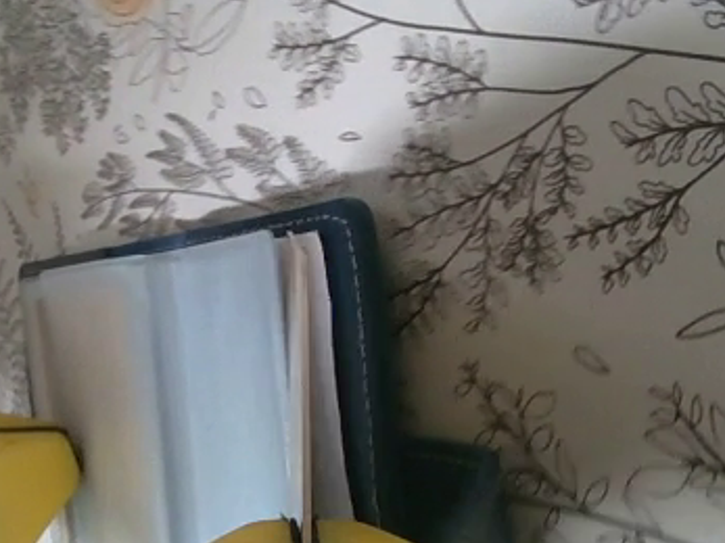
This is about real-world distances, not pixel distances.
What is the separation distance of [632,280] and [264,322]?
68 mm

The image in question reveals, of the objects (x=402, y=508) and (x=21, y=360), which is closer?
(x=402, y=508)

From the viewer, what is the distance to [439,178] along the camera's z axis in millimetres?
133

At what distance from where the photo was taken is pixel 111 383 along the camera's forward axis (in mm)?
202

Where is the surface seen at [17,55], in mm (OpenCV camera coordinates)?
(-110, -69, 252)

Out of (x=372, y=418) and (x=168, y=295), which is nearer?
(x=372, y=418)

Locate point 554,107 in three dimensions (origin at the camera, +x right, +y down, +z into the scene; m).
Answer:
(0.027, -0.023, 0.117)

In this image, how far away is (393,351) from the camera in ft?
0.47

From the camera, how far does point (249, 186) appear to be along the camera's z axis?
6.69 inches

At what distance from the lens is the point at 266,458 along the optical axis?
0.16 metres

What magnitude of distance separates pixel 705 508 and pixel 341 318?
6.0 centimetres

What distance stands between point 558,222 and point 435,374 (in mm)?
35

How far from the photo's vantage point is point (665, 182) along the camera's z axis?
4.21 inches

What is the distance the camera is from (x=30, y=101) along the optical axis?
0.25 meters

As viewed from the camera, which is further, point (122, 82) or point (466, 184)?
point (122, 82)

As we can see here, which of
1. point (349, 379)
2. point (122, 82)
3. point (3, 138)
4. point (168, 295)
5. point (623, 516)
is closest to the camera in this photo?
point (623, 516)

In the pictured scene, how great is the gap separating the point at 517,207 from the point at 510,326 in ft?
0.06

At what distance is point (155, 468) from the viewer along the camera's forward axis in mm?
189

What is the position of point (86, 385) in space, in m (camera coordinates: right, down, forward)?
(-0.074, 0.030, 0.213)

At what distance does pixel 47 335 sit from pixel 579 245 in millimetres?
168

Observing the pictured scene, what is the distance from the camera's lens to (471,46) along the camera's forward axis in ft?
0.41

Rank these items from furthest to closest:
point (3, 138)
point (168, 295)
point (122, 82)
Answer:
point (3, 138), point (122, 82), point (168, 295)

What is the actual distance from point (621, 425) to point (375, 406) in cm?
3.8
